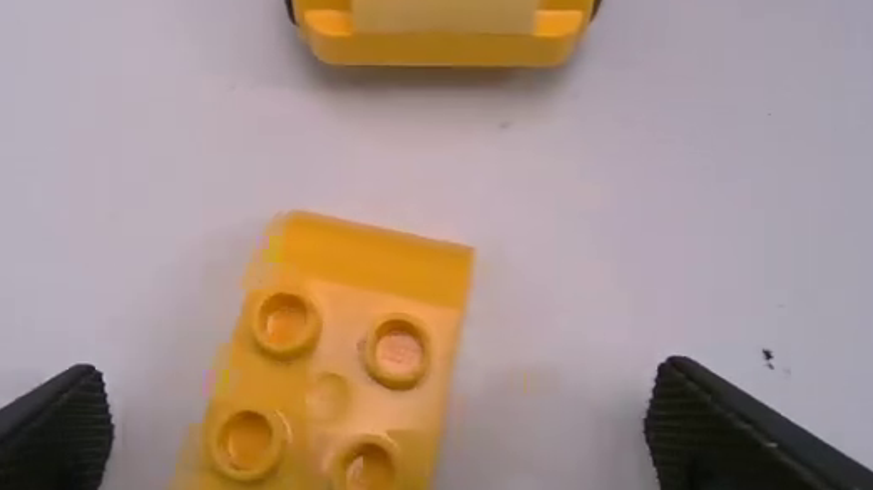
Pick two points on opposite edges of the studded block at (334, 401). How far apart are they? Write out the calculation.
Actual span ≈ 3.1 cm
Endpoints: (216, 380), (443, 422)
Apparent span = √((443 − 216)² + (422 − 380)²) = 231 px
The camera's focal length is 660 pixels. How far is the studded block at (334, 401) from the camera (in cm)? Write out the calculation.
Distance = focal length × actual span ÷ apparent span = 660 × 3.1 ÷ 231 = 8.9 cm
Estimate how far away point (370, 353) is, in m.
0.09
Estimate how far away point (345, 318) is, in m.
0.09
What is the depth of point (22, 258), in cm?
12.2
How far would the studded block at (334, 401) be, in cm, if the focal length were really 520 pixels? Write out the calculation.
Distance = focal length × actual span ÷ apparent span = 520 × 3.1 ÷ 231 = 7.0 cm
